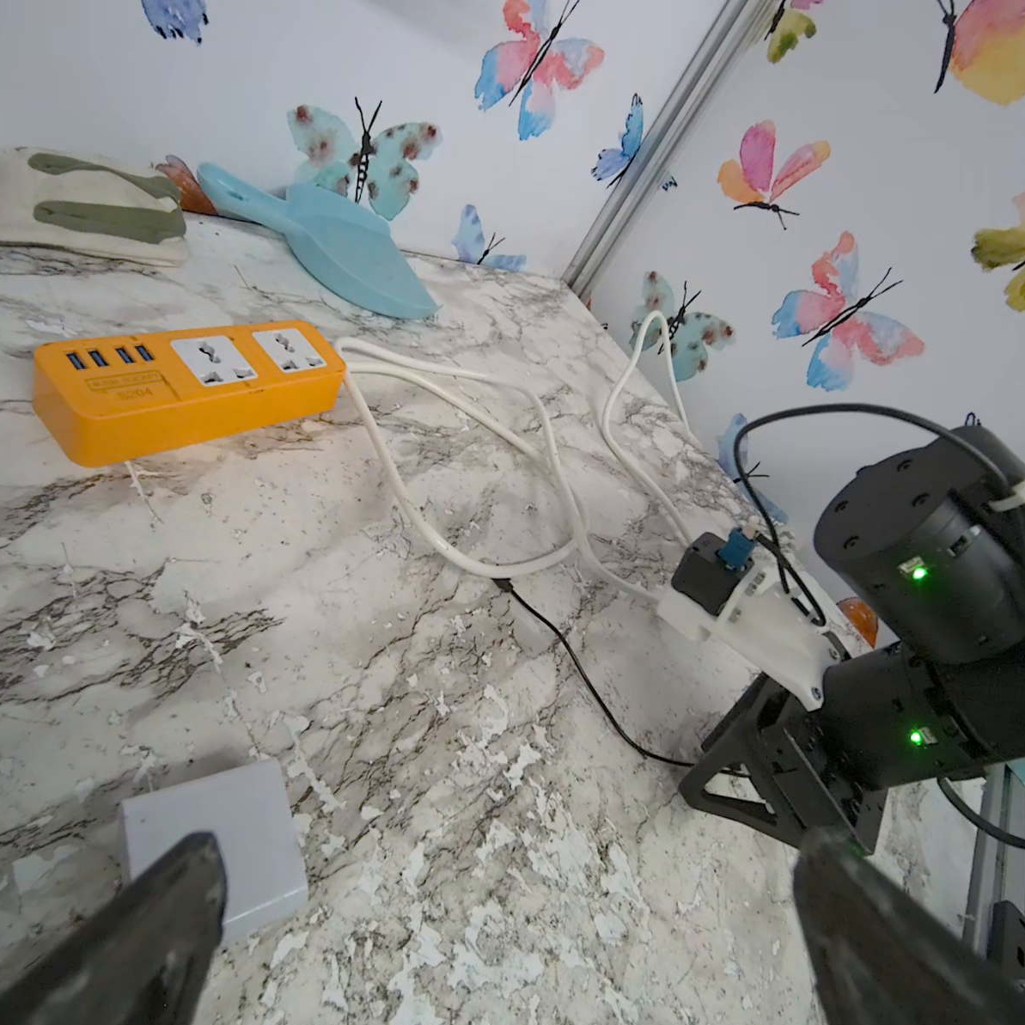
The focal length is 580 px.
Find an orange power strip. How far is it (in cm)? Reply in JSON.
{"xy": [140, 395], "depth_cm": 28.3}
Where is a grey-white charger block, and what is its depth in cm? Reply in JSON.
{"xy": [231, 803], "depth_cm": 20.3}
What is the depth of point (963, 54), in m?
0.54
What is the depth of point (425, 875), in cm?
25.1
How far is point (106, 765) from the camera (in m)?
0.22
